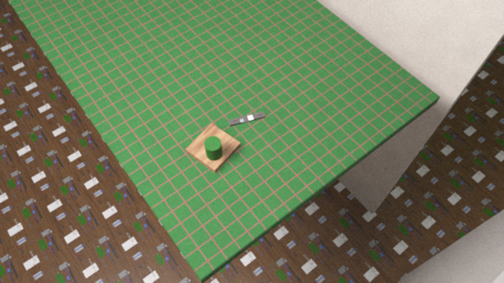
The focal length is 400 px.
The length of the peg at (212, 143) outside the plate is 4.4 centimetres.
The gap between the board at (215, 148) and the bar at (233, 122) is 2.5 centimetres.
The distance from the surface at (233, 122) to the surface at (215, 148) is 11.5 centimetres.
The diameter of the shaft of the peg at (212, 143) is 3.5 centimetres.
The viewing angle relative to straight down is 31 deg.
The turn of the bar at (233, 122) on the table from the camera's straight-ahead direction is 73 deg.
